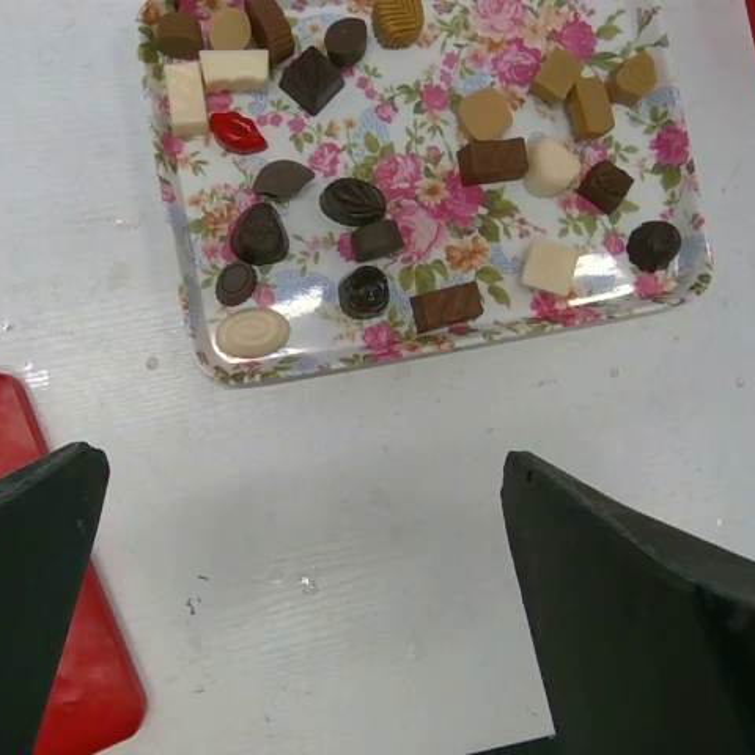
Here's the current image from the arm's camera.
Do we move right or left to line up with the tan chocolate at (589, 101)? Right
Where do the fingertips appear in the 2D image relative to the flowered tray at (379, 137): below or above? Below
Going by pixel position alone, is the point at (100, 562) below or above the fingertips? Below
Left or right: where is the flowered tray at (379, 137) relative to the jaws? Right
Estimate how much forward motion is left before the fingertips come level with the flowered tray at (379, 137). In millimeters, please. 265mm
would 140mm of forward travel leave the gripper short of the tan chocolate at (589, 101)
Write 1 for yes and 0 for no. 1
